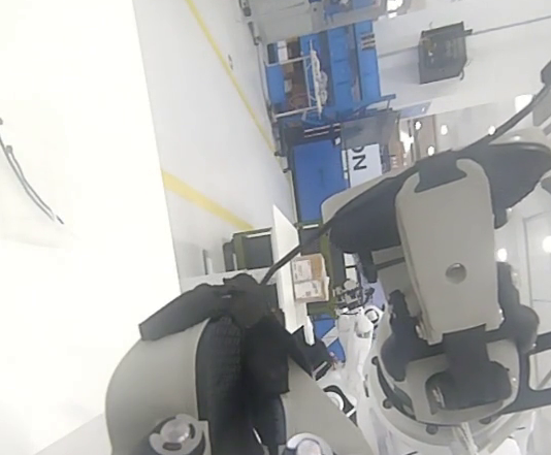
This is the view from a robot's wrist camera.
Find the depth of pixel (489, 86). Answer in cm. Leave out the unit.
568.7
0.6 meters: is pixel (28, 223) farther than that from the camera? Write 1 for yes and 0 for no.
0
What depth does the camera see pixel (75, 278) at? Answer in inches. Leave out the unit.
16.2
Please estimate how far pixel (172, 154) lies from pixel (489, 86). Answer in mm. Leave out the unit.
4258
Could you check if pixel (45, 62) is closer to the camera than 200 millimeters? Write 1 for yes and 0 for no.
0
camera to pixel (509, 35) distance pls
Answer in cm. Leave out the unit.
553.6
